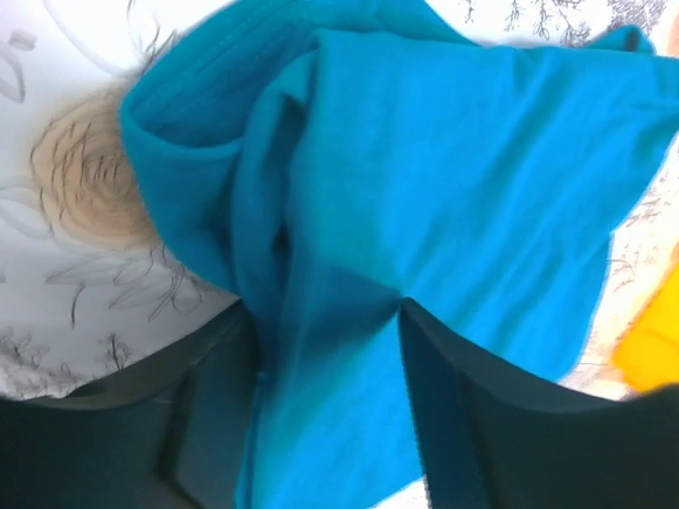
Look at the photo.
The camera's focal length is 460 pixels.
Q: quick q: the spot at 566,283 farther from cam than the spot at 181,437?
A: yep
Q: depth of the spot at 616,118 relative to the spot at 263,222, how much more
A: about 7.2cm
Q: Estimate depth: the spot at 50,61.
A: about 9.0cm
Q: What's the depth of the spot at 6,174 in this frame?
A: about 9.4cm
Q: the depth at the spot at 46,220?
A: about 10.2cm
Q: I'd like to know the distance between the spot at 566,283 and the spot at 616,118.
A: about 8.0cm
